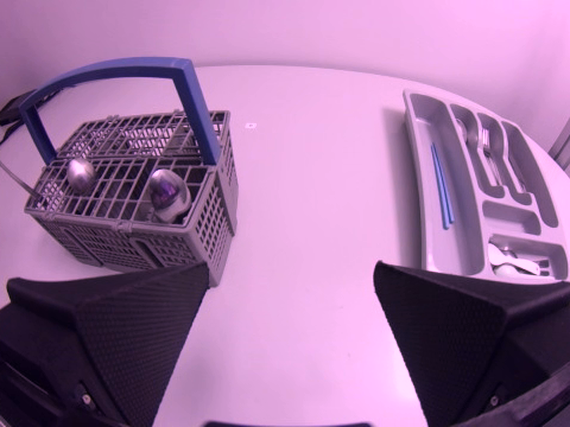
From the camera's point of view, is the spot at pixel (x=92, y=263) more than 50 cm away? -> no
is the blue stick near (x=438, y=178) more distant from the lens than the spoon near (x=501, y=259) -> yes
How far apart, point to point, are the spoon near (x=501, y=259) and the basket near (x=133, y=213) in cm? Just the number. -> 41.0
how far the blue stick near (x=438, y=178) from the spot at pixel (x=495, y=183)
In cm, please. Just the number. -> 10.6
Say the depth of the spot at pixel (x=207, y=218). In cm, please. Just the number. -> 21.8
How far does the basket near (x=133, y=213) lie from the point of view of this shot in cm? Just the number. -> 18.6
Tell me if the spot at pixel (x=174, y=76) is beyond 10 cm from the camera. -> yes
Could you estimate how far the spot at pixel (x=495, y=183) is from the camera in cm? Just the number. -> 33.4
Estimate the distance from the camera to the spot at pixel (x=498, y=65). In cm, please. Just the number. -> 48.2
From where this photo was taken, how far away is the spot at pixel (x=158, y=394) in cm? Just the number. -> 6.9
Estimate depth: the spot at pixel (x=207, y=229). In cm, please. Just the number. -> 22.3
